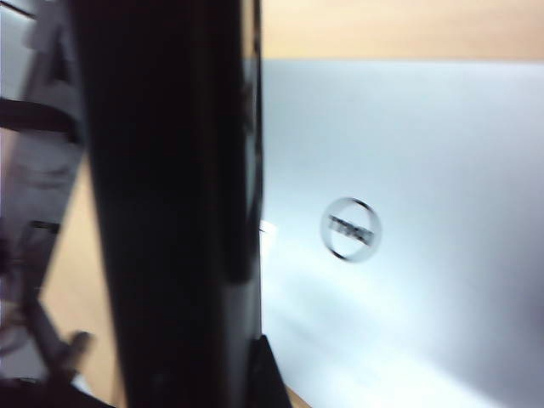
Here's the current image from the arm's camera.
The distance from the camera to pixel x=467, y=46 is two hundred forty-five millimetres.
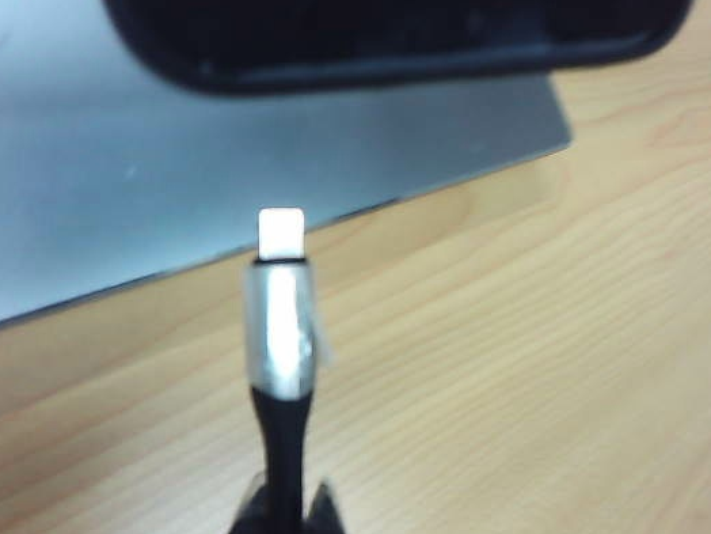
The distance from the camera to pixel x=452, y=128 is two hundred twelve millimetres.
